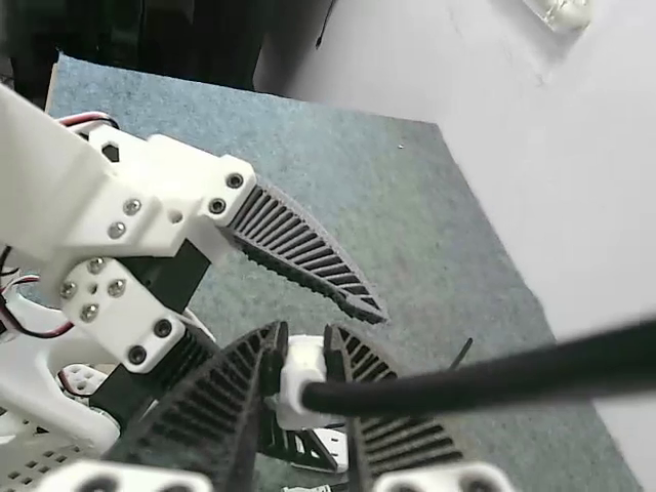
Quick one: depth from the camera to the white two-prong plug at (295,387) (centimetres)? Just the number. 10.9
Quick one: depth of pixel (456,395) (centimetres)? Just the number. 6.4
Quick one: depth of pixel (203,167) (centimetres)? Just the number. 14.7
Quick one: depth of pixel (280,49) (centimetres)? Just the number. 159.3
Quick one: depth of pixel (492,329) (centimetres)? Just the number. 56.7
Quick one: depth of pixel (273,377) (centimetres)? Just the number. 11.0
